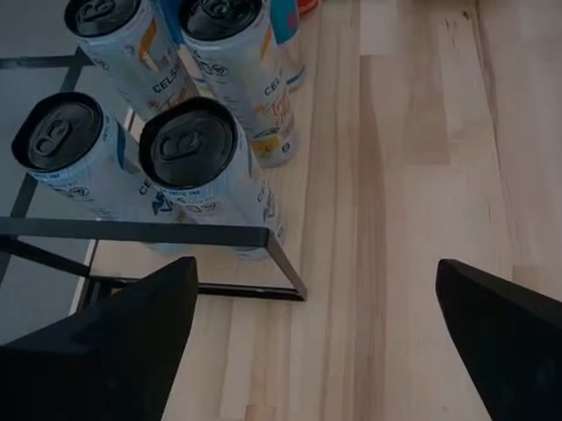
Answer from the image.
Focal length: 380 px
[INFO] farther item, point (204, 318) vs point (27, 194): point (27, 194)
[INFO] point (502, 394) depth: 8 centimetres
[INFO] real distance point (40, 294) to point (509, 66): 144 centimetres
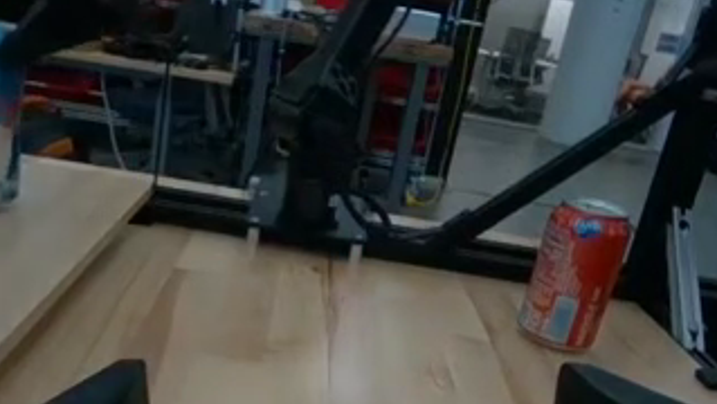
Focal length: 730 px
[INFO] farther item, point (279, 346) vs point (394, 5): point (394, 5)
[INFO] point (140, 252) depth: 65 centimetres
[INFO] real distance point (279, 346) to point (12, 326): 20 centimetres
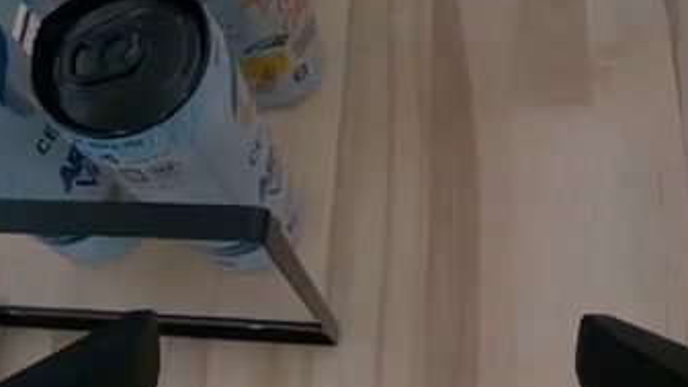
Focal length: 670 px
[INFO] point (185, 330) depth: 36 centimetres
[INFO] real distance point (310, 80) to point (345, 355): 14 centimetres
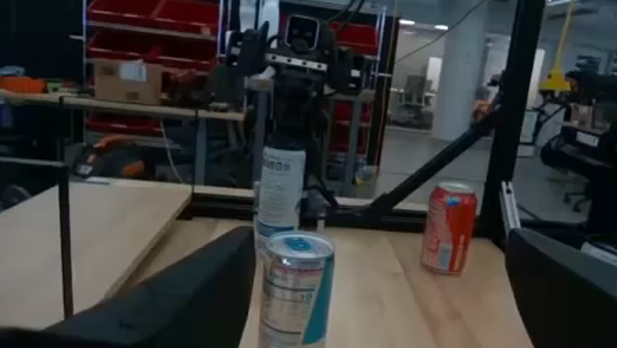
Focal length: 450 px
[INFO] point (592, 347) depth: 7 centimetres
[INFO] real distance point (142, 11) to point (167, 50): 32 centimetres
